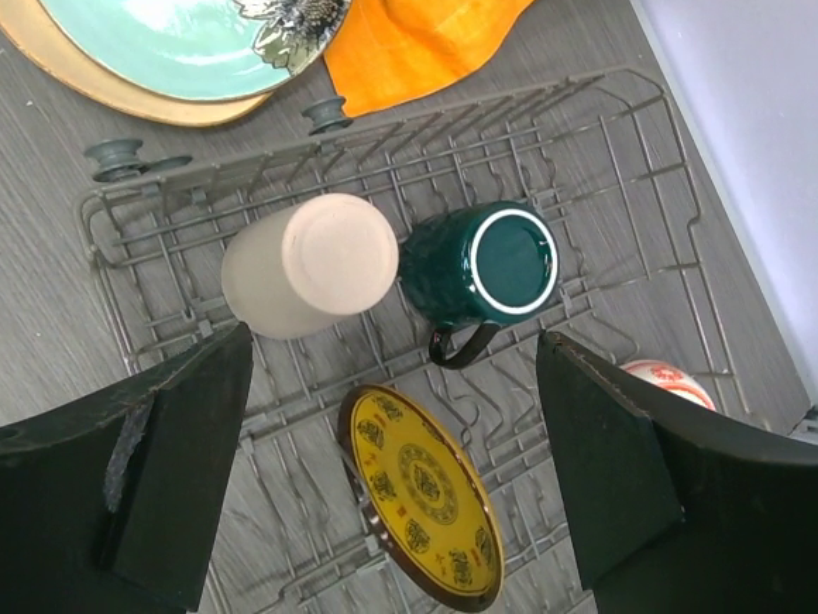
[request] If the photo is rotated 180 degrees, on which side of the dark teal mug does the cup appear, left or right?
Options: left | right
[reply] right
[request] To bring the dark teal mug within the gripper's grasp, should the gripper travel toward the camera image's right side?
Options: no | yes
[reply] yes
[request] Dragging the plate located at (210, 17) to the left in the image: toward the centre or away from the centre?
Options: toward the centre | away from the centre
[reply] away from the centre
